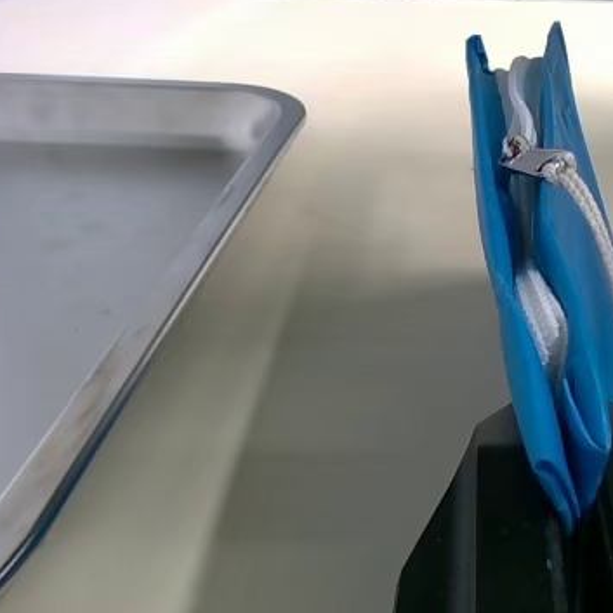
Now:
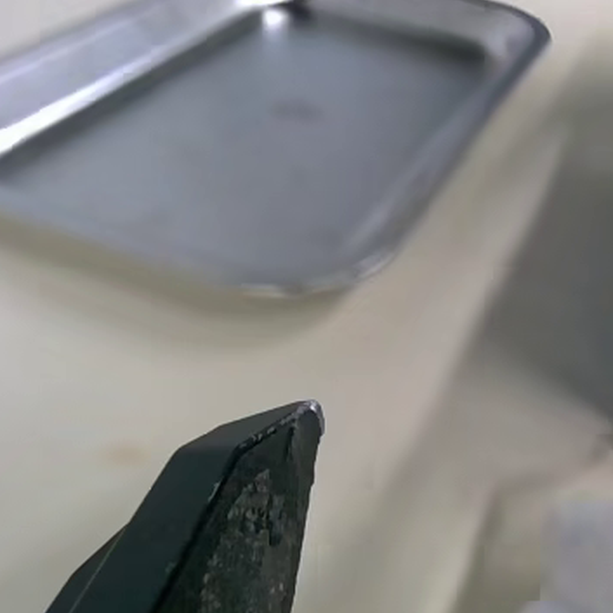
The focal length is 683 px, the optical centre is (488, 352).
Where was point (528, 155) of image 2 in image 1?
[312, 273]
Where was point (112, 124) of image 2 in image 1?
out of view
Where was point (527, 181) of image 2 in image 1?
[315, 313]
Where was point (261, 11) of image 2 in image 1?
out of view
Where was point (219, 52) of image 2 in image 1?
out of view
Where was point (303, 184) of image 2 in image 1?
out of view
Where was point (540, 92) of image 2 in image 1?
[316, 183]
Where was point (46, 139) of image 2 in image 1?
out of view
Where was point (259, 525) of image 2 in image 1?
on the gripper
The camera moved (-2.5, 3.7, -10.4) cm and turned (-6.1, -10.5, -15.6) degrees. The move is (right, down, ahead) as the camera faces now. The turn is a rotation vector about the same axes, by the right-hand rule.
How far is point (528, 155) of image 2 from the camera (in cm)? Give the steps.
Match in image 1: (312, 273)
Lens distortion: small
With the camera's turn undone = (312, 273) rotated by (6.1, 10.5, 15.6) degrees = (474, 174)
Parallax in x = 474 - 528 = -54 px
Pixels from centre = 474 - 488 = -14 px
Depth = (focal length * move right - pixels from centre * move ahead) / parallax = (683 * (-2.5) - (-14) * (-10.4)) / (-54) = (-1707.5 - 145.6) / (-54) = -1853.1 / (-54) = 34.3 cm
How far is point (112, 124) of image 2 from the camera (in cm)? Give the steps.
Match in image 1: out of view, so can't triangulate
Depth ~ 31.1 cm
